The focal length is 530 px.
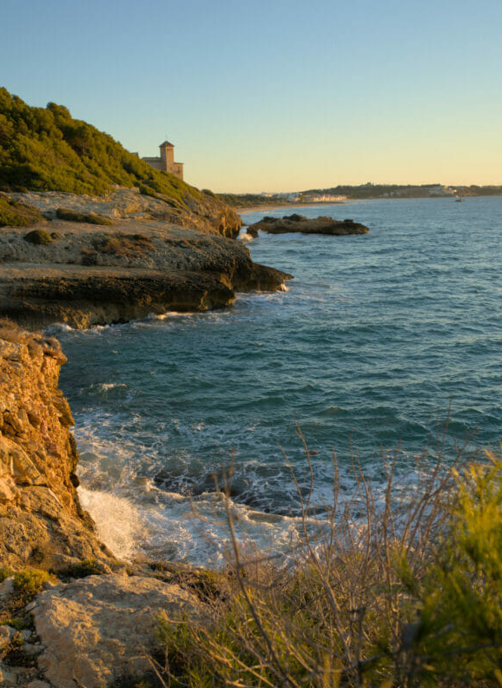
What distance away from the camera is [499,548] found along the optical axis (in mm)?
1573

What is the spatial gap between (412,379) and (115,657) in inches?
551

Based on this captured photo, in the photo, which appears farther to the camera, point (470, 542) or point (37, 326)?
point (37, 326)

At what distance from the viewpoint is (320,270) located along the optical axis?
39.3 m

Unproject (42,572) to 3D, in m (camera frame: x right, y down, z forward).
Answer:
(-1.97, 2.15, 4.88)

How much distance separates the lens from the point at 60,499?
729cm

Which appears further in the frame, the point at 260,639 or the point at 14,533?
the point at 14,533

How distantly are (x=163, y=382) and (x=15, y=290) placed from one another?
914 cm

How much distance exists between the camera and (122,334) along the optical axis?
70.8 ft

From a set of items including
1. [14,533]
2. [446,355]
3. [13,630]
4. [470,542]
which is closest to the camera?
[470,542]

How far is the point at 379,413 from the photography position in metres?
13.7

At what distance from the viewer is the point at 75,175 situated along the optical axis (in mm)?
37375

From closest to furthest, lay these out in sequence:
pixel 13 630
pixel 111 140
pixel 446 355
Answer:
pixel 13 630
pixel 446 355
pixel 111 140

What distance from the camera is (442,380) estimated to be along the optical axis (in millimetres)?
15992

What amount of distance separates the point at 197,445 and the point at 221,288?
15265 mm

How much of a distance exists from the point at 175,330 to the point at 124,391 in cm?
718

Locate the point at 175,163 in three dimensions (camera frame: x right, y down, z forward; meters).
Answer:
(-9.35, -22.13, 66.20)

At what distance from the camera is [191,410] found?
1423 centimetres

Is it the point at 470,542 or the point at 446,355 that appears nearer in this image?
the point at 470,542

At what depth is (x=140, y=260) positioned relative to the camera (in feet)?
86.2

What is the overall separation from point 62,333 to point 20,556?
16.7 meters

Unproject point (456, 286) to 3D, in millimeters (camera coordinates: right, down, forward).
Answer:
(12385, -3459, 31998)

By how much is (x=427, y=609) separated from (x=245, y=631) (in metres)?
1.55
